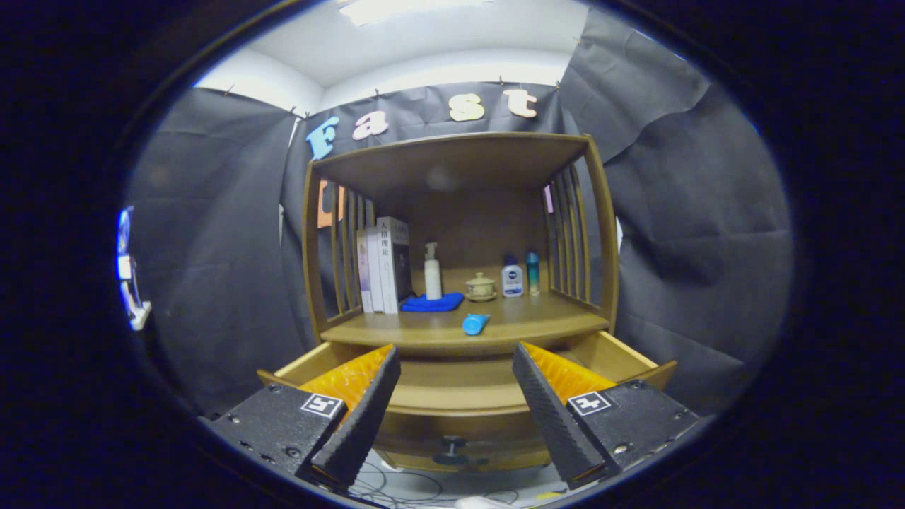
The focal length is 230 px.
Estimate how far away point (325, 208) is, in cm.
99.0
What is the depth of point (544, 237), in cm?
67.7
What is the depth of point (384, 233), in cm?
53.7
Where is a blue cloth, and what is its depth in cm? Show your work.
Pixel: (419, 305)
Opposite edges: (401, 306), (462, 300)
Apparent span = √((462 − 401)² + (306 − 300)²) = 61 px
Physical span ≈ 15.5 cm
Distance from the camera = focal length × physical span / apparent span = 230 × 15.5 / 61 = 58.4 cm
